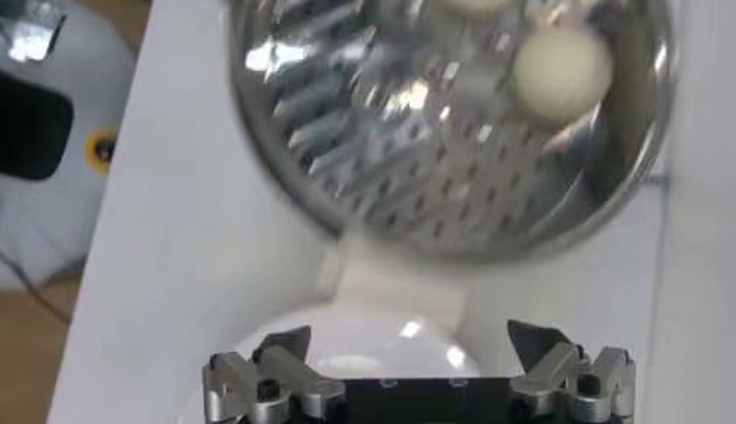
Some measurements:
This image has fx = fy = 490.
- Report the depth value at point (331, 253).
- Roughly 33.9 centimeters.
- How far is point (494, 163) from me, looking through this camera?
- 36.8 centimeters, roughly.
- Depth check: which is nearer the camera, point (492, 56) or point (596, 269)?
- Point (492, 56), it seems.
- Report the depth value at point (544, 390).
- 14.8 centimeters or so.
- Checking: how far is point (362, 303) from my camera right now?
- I'd say 28.5 centimeters.
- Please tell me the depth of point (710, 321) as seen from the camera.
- Depth: 47.6 centimeters.
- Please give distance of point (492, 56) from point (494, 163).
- Around 8.4 centimeters.
